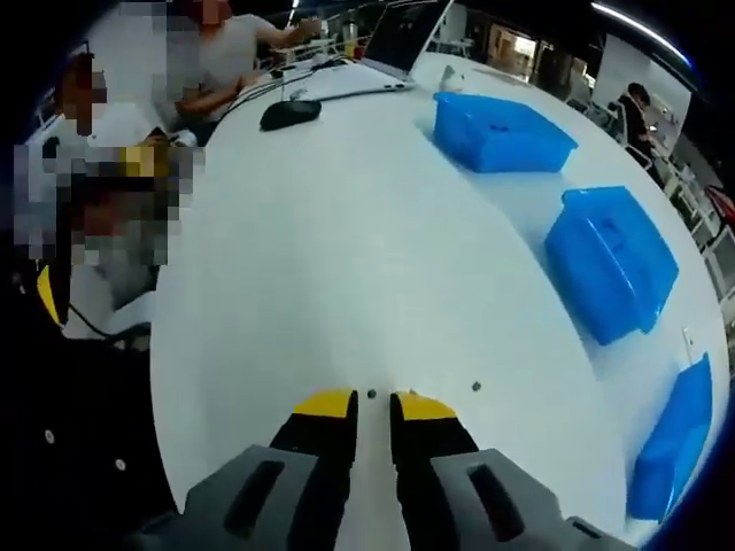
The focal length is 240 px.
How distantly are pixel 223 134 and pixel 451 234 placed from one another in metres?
0.423

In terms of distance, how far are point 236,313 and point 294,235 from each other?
0.074m

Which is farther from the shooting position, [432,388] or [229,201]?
[229,201]

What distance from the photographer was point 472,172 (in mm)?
218

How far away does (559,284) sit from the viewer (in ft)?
0.492

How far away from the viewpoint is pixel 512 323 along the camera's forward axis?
138 mm

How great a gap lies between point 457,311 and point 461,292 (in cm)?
1.4

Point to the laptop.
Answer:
(402, 35)

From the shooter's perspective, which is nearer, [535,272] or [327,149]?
[535,272]

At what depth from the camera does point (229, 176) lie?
0.238 meters

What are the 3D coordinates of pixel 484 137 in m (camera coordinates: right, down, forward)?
(0.105, -0.132, 0.183)

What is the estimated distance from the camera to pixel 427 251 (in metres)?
0.168

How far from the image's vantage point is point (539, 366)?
12.1 cm

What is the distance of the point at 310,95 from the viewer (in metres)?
0.360

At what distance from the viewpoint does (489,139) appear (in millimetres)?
182

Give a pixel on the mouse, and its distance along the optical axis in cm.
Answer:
(289, 113), 28.0 cm

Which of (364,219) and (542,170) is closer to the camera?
(364,219)

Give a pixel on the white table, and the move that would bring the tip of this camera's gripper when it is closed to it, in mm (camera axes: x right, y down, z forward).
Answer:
(345,253), offset (-31, -73, 42)

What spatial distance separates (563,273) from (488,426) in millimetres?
130

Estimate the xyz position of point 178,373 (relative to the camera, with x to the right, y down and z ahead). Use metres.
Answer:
(-0.141, 0.070, 0.124)
